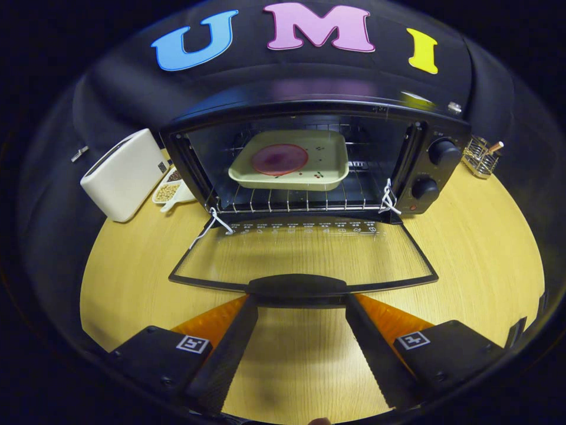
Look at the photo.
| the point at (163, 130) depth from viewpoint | 15.7 cm |
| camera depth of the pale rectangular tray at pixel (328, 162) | 24.9 cm |
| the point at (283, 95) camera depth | 14.8 cm |
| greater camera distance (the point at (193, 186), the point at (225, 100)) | The point at (193, 186) |
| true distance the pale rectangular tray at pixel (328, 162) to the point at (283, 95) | 12.7 cm |
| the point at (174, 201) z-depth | 33.3 cm |
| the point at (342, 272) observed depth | 22.3 cm |
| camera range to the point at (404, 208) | 23.3 cm |
